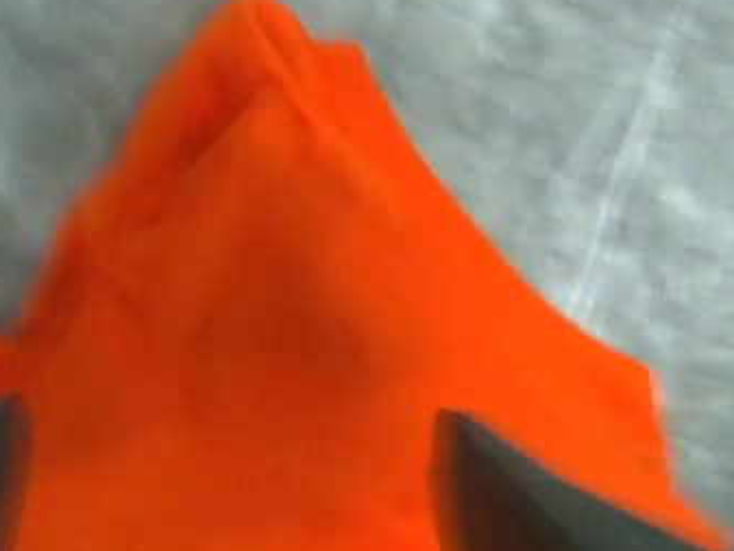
Operator: distance camera the point at 375,197
Robot: 21.2 cm
Operator: Distance, the point at 375,197 to the point at 66,491?
Robot: 10.2 cm
Operator: How far is the point at 541,18 from me, looking through this camera?
Robot: 24.1 cm
